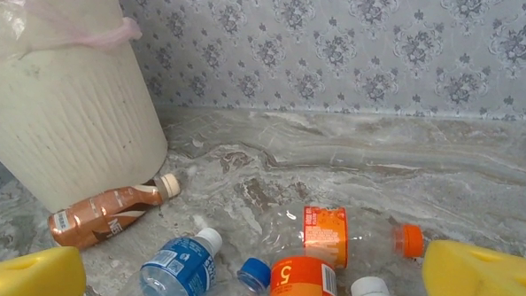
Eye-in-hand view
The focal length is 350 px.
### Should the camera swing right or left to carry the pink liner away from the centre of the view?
right

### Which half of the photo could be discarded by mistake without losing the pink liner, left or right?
right

